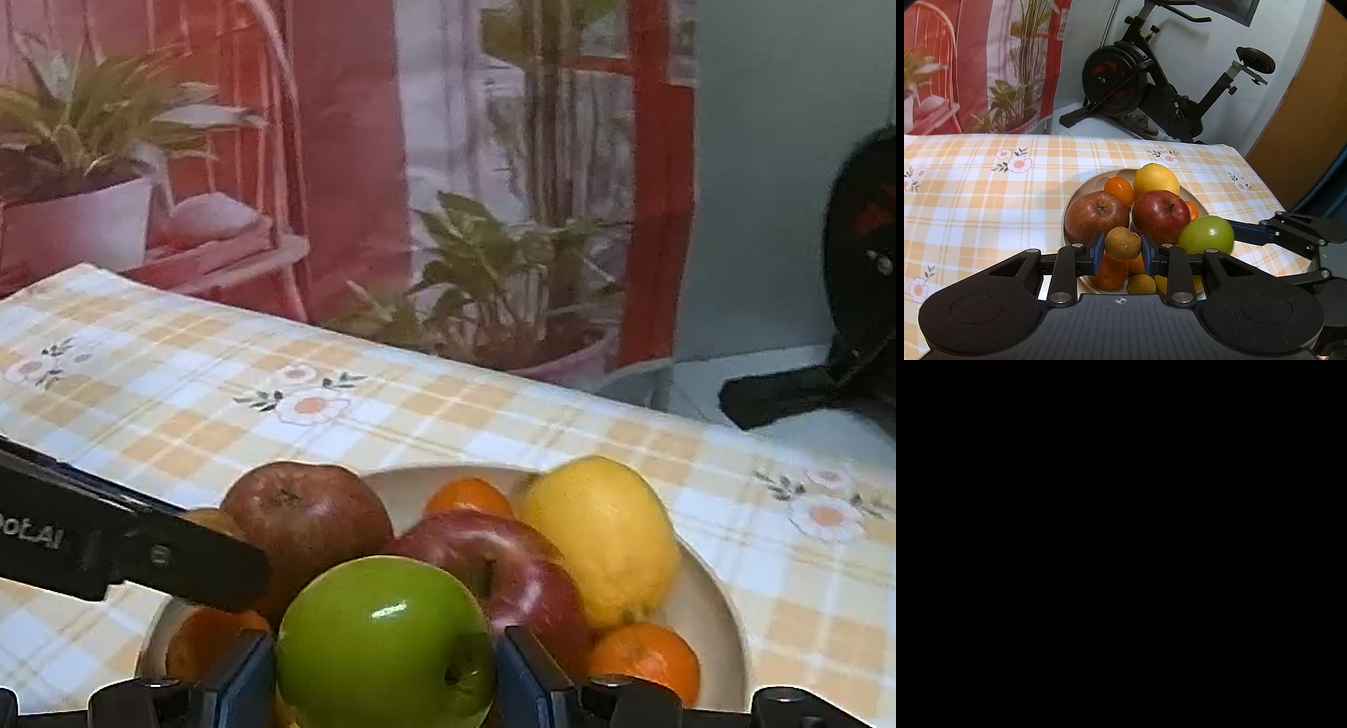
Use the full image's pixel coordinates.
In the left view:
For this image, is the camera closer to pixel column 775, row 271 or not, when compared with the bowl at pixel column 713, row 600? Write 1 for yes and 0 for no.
0
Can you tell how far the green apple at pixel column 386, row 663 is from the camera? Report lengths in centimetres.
Approx. 12 centimetres.
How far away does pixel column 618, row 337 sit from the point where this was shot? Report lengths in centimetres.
Approx. 101 centimetres.
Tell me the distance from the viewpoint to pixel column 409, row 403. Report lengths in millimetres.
Approx. 421 millimetres.
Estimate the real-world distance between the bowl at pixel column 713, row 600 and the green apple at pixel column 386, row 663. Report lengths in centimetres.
Approx. 16 centimetres.
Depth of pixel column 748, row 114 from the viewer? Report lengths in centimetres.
Approx. 126 centimetres.
